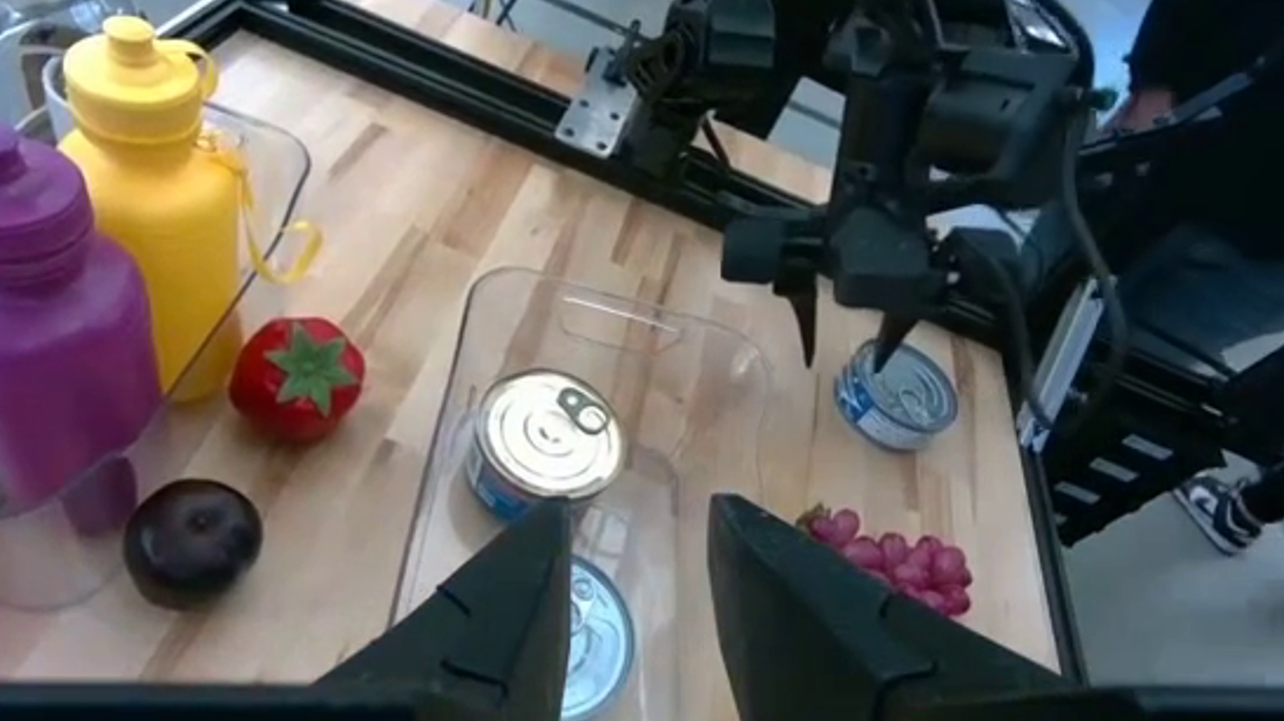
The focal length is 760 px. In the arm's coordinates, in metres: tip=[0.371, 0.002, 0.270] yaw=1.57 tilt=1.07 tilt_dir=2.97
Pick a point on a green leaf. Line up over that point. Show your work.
Green leaf: at (306, 360)
Where the gripper would land: below the image
Gap right in the image ≈ -0.086 m
Gap up in the image ≈ 0.202 m
Image right, in the arm's axes = (cos(yaw), sin(yaw)) = (cos(1.57), sin(1.57)) = (0.001, 1.000)
Image up, in the arm's axes = (-sin(yaw), cos(yaw)) = (-1.000, 0.001)
Move = gap right * image right + gap up * image up = -0.086 * (0.001, 1.000) + 0.202 * (-1.000, 0.001) = (-0.202, -0.086) m
New position = tip + move = (0.371, 0.002) + (-0.202, -0.086) = (0.169, -0.084) m
Length of the move = sqrt((-0.202)^2 + (-0.086)^2) = 0.220 m
Lined up before moving (within 0.02 m)? 0.220 >= 0.02, so no
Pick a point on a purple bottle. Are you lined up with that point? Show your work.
Purple bottle: at (31, 297)
Where the gripper would land: below the image
Gap right in the image ≈ -0.166 m
Gap up in the image ≈ 0.135 m
Image right, in the arm's axes = (cos(yaw), sin(yaw)) = (cos(1.57), sin(1.57)) = (0.001, 1.000)
Image up, in the arm's axes = (-sin(yaw), cos(yaw)) = (-1.000, 0.001)
Move = gap right * image right + gap up * image up = -0.166 * (0.001, 1.000) + 0.135 * (-1.000, 0.001) = (-0.135, -0.166) m
New position = tip + move = (0.371, 0.002) + (-0.135, -0.166) = (0.236, -0.164) m
Length of the move = sqrt((-0.135)^2 + (-0.166)^2) = 0.214 m
Lined up (within 0.02 m)? 0.214 >= 0.02, so no
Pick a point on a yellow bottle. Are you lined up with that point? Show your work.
Yellow bottle: at (165, 182)
Where the gripper would land: below the image
Gap right in the image ≈ -0.149 m
Gap up in the image ≈ 0.213 m
Image right, in the arm's axes = (cos(yaw), sin(yaw)) = (cos(1.57), sin(1.57)) = (0.001, 1.000)
Image up, in the arm's axes = (-sin(yaw), cos(yaw)) = (-1.000, 0.001)
Move = gap right * image right + gap up * image up = -0.149 * (0.001, 1.000) + 0.213 * (-1.000, 0.001) = (-0.213, -0.149) m
New position = tip + move = (0.371, 0.002) + (-0.213, -0.149) = (0.158, -0.147) m
Length of the move = sqrt((-0.213)^2 + (-0.149)^2) = 0.260 m
Lined up (within 0.02 m)? 0.260 >= 0.02, so no
